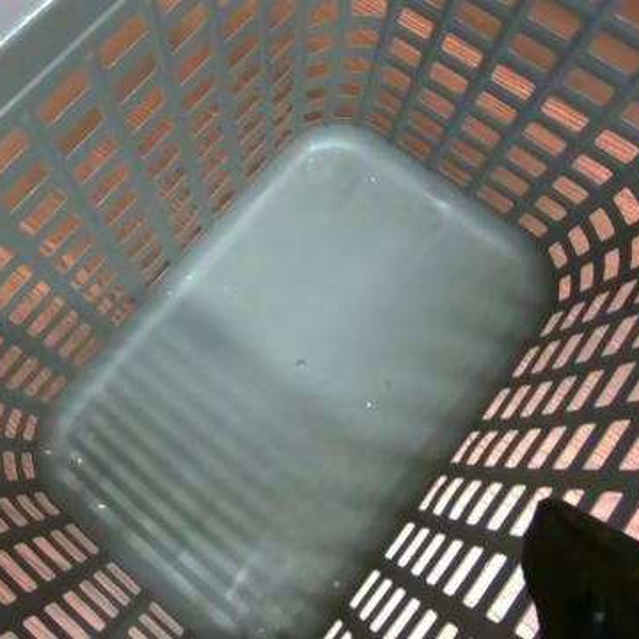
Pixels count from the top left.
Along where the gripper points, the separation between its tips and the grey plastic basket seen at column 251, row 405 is 27 centimeters.
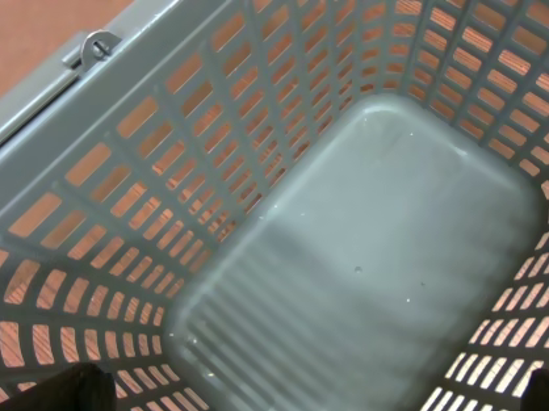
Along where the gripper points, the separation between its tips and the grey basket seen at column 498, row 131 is 30 centimeters.
